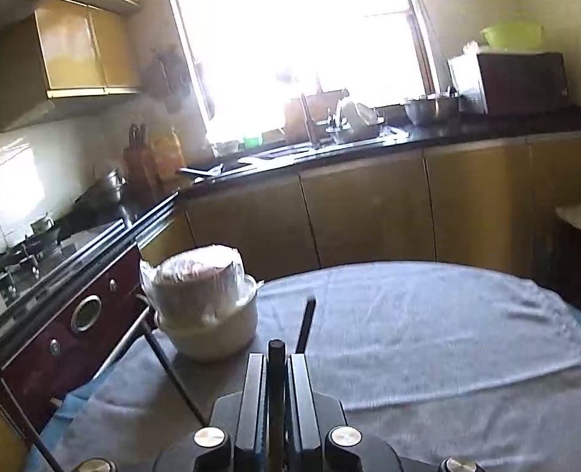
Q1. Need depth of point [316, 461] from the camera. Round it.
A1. Point [316, 461] sits about 0.07 metres away.

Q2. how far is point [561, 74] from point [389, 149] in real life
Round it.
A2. They're about 0.91 metres apart.

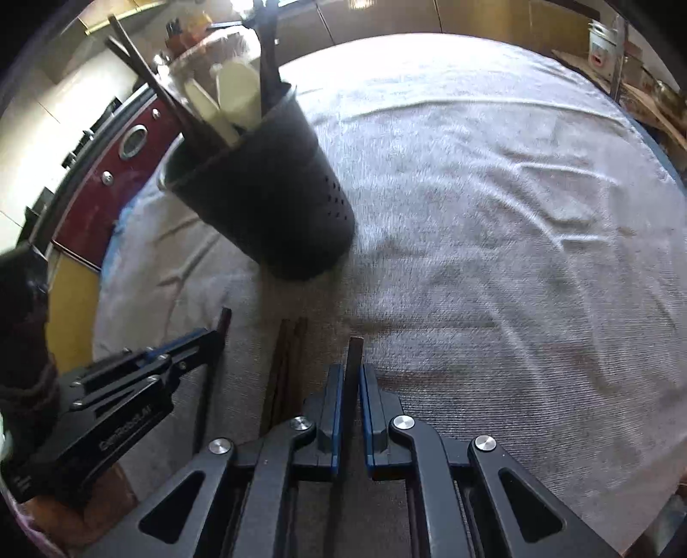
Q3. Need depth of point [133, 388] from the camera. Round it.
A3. Point [133, 388] sits about 0.09 metres away.

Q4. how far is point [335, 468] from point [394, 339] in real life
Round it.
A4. They're about 0.08 metres apart.

